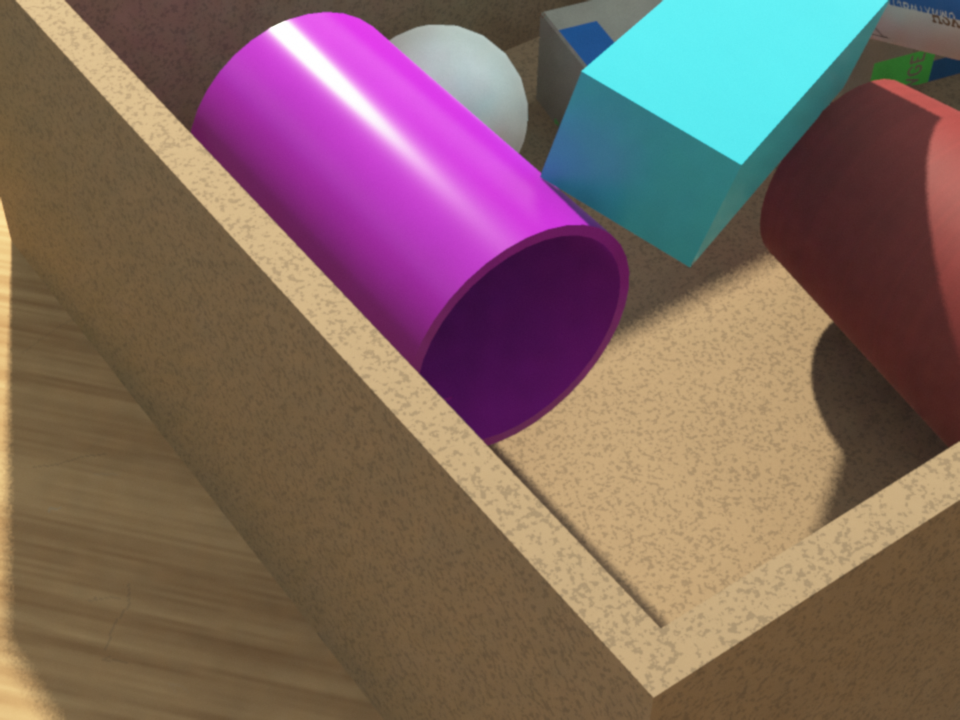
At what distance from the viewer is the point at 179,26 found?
0.503 m

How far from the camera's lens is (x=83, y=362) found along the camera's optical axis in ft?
1.608

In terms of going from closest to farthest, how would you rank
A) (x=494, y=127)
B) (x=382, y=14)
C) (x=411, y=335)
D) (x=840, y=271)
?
(x=411, y=335) < (x=840, y=271) < (x=494, y=127) < (x=382, y=14)

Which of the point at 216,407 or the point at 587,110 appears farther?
the point at 216,407

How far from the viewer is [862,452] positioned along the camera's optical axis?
1.531 feet

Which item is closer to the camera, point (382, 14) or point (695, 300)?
point (695, 300)

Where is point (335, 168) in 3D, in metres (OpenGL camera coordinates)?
(-0.035, 0.047, -0.403)

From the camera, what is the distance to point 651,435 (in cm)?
47.0

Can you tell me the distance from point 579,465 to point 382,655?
9.9 cm

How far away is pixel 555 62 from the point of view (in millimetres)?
551

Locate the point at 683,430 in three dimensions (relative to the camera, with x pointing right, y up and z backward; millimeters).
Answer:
(58, -20, -471)

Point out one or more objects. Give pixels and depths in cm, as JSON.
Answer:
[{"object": "mug", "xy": [419, 217], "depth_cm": 38.7}]

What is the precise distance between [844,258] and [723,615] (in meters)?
0.183

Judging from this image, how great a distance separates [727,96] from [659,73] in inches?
0.67

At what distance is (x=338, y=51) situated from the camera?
42.7cm

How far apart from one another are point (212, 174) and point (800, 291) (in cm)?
21.7

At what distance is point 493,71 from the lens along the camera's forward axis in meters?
0.506

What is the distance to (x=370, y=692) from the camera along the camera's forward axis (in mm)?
407
